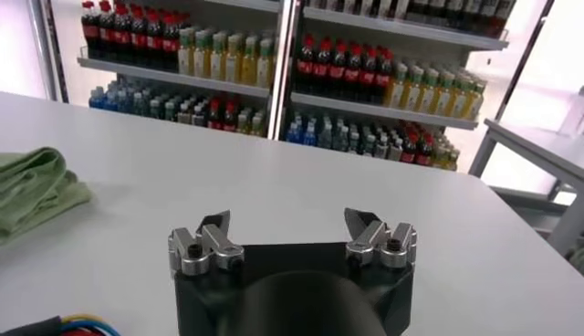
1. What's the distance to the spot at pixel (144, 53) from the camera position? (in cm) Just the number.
138.4
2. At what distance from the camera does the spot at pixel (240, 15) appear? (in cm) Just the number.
157.5
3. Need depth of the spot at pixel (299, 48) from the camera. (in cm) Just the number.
134.1
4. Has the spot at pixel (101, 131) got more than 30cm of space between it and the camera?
Yep
